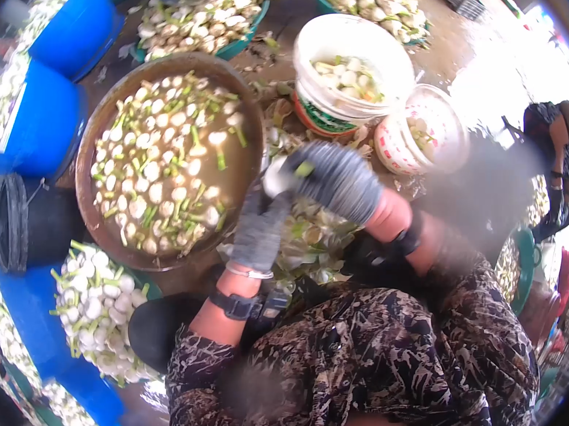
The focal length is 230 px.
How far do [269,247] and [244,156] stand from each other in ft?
1.115

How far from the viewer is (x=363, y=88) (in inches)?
22.81

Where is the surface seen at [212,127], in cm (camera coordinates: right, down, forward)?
(-19.2, -23.3, 55.6)

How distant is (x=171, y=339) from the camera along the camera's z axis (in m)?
0.280

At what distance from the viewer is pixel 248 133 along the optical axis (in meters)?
0.544

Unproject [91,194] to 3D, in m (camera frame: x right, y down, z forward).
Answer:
(-0.631, -0.067, 0.533)

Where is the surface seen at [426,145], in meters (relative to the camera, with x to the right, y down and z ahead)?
(0.491, -0.233, 0.636)

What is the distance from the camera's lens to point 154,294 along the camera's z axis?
2.254 ft

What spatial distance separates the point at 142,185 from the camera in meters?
0.538

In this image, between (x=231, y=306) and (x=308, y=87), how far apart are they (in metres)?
0.468

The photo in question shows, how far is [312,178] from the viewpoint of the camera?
0.874 ft

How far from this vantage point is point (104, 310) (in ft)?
1.501

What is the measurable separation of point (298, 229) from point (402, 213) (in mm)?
329

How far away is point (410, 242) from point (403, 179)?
22.54 inches

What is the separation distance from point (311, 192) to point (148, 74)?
65.9cm

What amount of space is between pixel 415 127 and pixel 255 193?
622 mm

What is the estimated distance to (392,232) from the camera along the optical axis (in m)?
0.261

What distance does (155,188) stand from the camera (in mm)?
544

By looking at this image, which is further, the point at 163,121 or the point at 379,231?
the point at 163,121
